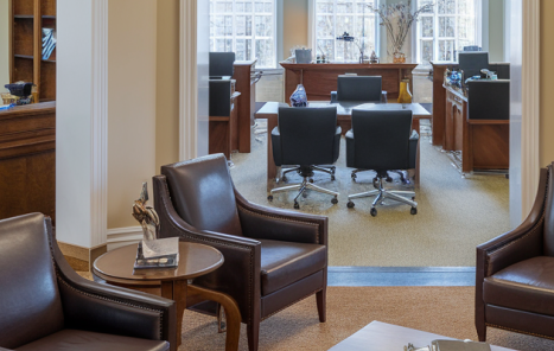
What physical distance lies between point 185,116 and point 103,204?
2.60 ft

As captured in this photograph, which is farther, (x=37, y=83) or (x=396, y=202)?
(x=37, y=83)

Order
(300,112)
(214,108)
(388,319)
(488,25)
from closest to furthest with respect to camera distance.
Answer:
(388,319) → (300,112) → (214,108) → (488,25)

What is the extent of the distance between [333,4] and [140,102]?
8.86 metres

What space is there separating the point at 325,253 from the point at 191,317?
0.86 metres

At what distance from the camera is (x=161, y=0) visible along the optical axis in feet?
17.8

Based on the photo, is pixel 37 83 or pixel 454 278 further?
pixel 37 83

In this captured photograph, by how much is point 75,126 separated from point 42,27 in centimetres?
419

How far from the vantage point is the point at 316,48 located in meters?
13.8

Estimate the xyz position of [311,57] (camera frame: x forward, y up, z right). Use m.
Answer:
(12.24, 1.81, 0.53)

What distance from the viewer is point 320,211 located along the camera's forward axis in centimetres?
717

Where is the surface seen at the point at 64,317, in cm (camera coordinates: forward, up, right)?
(323, -56, -83)

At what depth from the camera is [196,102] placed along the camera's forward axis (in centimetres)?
547

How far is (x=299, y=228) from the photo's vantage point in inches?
171

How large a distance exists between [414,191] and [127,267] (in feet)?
15.8

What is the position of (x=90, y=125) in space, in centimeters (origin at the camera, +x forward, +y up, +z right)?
(528, 33, -119)

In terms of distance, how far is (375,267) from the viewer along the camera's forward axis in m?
5.45

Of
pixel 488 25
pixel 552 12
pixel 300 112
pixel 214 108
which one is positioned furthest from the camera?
pixel 488 25

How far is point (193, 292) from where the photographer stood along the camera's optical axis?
371 centimetres

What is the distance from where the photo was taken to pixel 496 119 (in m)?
8.38

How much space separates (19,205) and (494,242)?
11.7ft

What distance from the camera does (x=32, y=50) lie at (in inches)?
377

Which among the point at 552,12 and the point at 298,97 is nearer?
the point at 552,12
